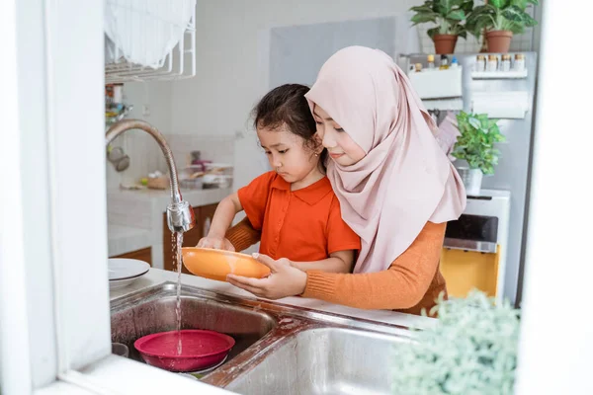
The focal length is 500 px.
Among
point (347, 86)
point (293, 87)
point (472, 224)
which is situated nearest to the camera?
point (347, 86)

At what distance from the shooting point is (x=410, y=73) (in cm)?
276

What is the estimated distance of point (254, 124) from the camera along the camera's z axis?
4.56ft

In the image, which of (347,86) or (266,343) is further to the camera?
(347,86)

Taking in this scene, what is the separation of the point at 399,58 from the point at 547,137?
2.68 metres

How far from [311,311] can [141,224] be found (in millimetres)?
2155

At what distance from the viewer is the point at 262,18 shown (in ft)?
11.3

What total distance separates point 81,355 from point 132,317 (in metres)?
0.57

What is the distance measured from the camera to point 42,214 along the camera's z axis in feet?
1.82

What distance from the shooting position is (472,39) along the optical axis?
10.1 ft

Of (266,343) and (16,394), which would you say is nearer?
(16,394)

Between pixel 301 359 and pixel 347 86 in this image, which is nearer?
pixel 301 359

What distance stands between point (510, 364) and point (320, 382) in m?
0.62

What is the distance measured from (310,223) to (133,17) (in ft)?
2.46

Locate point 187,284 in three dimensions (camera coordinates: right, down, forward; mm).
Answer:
(-273, 219, 1249)

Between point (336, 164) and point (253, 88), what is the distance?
236 centimetres

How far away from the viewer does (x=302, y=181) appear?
4.72ft

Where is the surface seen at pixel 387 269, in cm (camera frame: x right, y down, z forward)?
(21, 16, 114)

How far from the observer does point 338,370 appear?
979mm

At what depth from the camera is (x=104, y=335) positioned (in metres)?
0.63

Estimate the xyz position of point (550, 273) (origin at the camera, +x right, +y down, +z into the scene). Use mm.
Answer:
(183, 55, 362)

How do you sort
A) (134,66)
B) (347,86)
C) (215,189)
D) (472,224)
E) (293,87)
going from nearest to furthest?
(134,66) < (347,86) < (293,87) < (472,224) < (215,189)

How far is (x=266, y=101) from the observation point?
4.50ft
